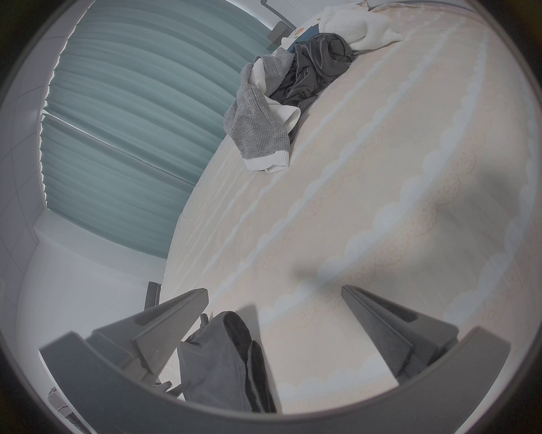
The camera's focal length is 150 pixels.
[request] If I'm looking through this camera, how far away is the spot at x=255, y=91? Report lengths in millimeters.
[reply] 166 millimeters
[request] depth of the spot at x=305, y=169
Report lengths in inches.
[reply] 6.7 inches
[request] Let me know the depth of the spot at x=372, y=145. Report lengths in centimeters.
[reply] 11.1 centimeters
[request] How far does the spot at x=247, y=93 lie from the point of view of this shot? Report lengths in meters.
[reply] 0.171 meters
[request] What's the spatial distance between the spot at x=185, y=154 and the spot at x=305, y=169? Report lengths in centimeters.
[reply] 154.5 centimeters
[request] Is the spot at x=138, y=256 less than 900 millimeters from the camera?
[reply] no
